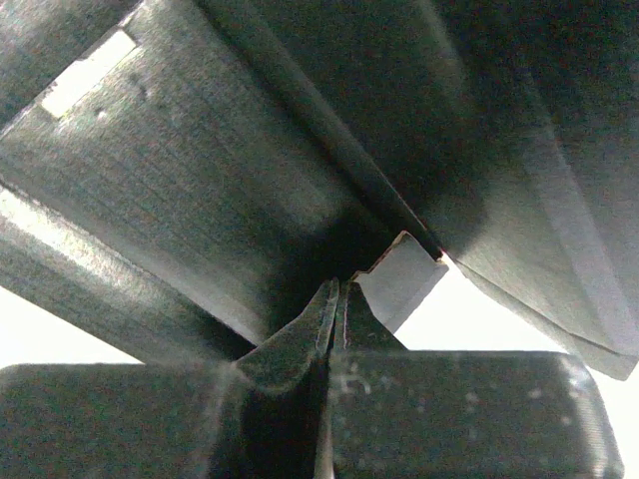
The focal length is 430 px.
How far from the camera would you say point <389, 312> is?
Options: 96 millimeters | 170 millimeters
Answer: 170 millimeters
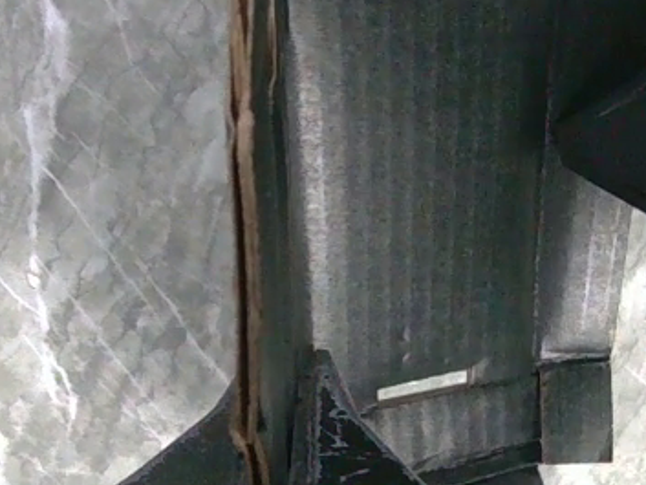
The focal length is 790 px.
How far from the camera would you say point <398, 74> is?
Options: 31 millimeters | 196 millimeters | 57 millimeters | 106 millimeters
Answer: 196 millimeters
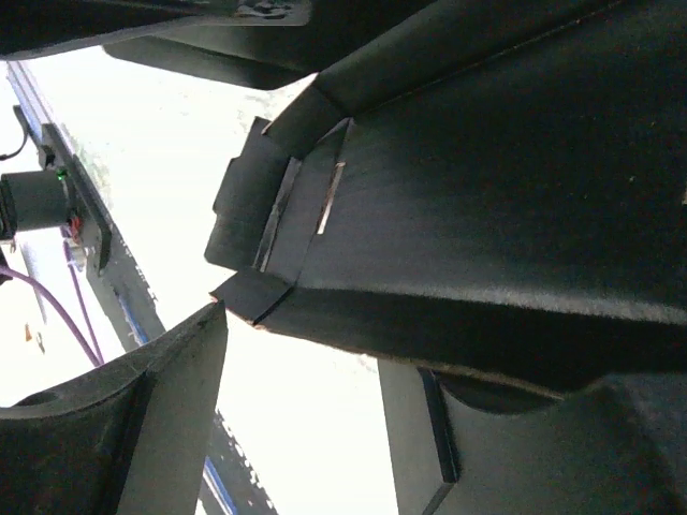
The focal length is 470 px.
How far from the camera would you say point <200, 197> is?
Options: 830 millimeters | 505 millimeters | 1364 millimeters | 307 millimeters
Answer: 307 millimeters
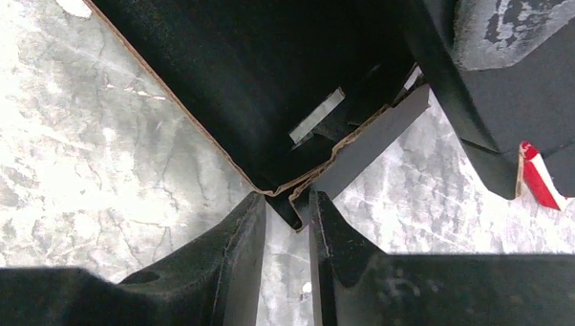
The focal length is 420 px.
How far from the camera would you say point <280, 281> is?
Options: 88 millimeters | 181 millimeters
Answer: 181 millimeters
